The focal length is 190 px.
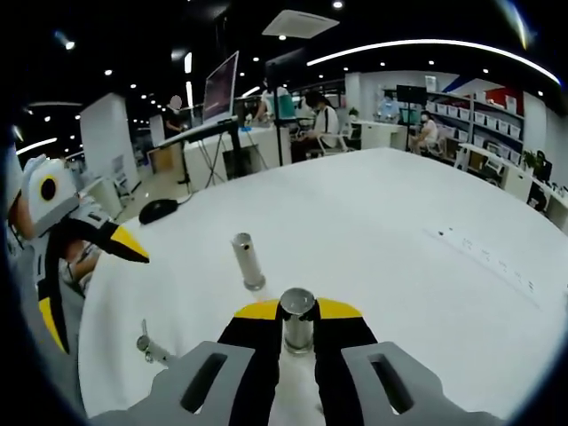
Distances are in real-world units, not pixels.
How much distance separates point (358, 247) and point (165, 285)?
0.27 meters

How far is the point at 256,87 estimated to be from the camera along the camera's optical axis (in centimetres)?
433.2

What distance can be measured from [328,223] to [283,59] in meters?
1.85

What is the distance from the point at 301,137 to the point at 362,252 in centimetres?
217.3

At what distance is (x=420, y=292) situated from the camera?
0.531 feet

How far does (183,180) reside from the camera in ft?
10.06

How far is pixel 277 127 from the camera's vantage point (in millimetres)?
1693

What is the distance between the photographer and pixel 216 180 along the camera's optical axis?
6.140ft

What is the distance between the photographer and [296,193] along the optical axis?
0.41 m

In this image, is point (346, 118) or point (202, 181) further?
point (346, 118)

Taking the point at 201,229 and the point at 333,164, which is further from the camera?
the point at 333,164

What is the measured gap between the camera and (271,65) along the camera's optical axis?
1374 millimetres

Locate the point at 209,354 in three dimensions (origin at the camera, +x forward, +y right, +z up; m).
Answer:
(0.048, -0.029, -0.048)

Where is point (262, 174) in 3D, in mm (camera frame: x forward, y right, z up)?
(533, -90, 124)

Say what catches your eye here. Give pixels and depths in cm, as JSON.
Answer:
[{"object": "gripped pin", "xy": [297, 322], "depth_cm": 10.3}]

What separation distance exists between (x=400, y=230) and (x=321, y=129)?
2067 millimetres

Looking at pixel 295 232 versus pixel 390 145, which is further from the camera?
pixel 390 145

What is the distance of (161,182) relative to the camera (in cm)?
324.1
